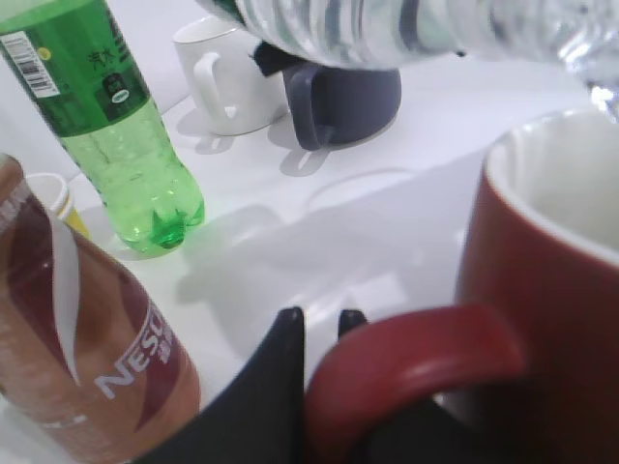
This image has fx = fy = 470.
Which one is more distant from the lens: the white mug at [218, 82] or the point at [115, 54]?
white mug at [218, 82]
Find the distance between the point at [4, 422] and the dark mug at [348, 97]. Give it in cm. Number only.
27.2
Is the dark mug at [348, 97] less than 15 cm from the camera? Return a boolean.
false
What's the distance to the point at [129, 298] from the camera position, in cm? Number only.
16.4
